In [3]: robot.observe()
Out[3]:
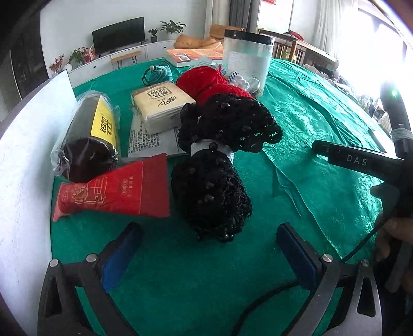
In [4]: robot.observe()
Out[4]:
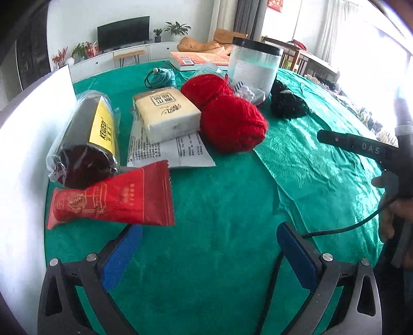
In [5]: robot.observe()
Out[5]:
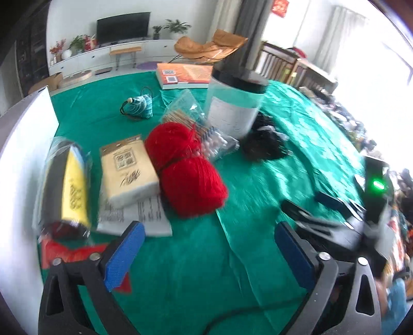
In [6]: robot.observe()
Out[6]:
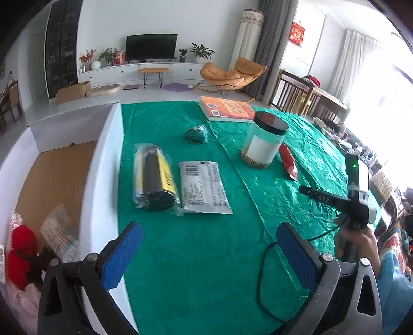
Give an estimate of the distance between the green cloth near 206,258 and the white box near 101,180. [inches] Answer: Roughly 7.1 inches.
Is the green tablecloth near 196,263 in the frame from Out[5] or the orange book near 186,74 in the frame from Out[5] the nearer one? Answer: Looks like the green tablecloth.
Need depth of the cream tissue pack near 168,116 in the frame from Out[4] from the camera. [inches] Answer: 5.2 inches or so.
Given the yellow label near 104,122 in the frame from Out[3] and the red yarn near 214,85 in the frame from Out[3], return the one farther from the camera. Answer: That would be the red yarn.
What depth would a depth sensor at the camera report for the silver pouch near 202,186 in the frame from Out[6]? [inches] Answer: I'd say 11.0 inches.
